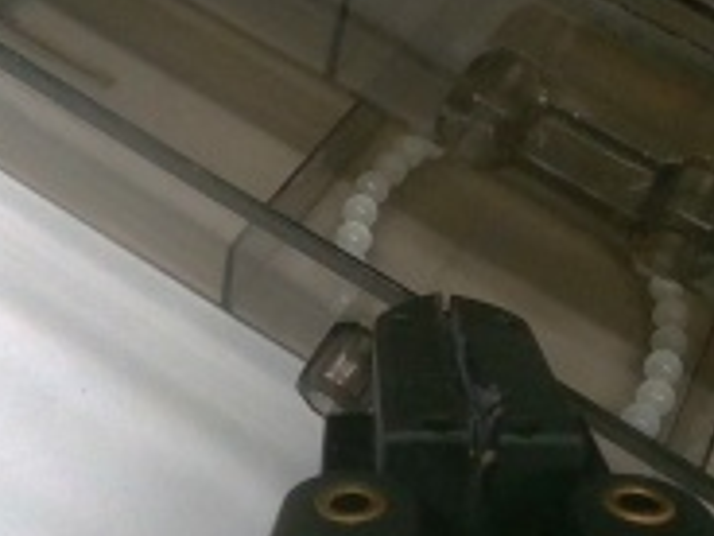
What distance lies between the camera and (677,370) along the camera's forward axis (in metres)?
0.14

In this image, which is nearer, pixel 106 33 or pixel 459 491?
pixel 459 491

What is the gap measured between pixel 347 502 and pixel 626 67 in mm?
55

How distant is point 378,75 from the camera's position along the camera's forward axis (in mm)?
112

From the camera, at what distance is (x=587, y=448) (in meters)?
0.08

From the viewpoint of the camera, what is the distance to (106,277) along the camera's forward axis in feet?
0.45

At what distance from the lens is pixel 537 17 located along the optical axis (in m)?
0.09

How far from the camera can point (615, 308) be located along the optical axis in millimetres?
149

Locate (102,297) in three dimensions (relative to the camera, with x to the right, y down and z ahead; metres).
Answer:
(-0.041, 0.005, 0.136)

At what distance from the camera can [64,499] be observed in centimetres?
11.8

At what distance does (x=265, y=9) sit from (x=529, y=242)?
6.5cm

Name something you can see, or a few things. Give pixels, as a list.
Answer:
- clear bar handle (595, 153)

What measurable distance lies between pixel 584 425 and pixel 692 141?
0.04 m

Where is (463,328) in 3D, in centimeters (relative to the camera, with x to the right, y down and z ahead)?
(1.2, 0.7, 9.5)

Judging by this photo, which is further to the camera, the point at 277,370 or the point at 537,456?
the point at 277,370

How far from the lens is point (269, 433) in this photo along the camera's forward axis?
0.13 meters

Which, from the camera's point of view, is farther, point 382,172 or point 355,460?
point 382,172

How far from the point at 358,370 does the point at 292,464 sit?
3.2 centimetres
